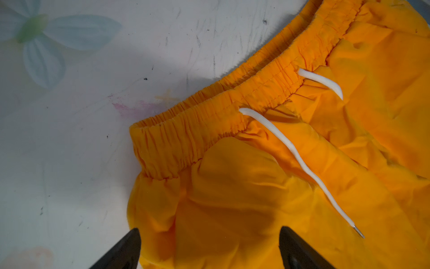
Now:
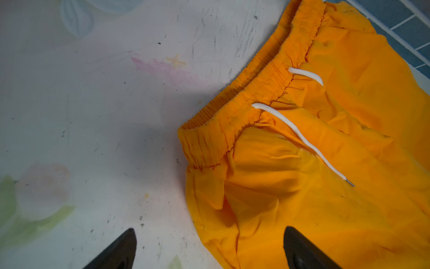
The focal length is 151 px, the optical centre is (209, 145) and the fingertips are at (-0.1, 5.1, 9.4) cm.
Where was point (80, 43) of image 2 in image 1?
[52, 95]
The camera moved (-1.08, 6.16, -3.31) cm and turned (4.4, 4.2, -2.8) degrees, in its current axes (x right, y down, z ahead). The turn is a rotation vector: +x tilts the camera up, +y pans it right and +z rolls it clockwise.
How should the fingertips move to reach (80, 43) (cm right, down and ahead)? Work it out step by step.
Match in image 1: (52, 95)
Lens distortion: small, but non-square pixels can throw off triangulation
Depth by eye: about 15.6 cm
Right of the camera: about -13.3 cm
Down from the camera: about -9.9 cm
Offset = (right, down, depth) - fingertips = (-13.3, -9.9, 15.6) - (-0.1, 5.1, 9.4) = (-13.2, -15.0, 6.2) cm
Between the fingers? no
